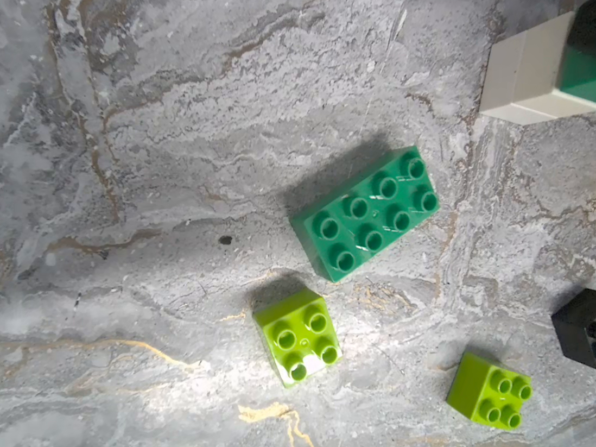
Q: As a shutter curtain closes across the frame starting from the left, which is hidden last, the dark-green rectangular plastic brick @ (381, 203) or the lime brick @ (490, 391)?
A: the lime brick
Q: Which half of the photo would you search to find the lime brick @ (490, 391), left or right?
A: right
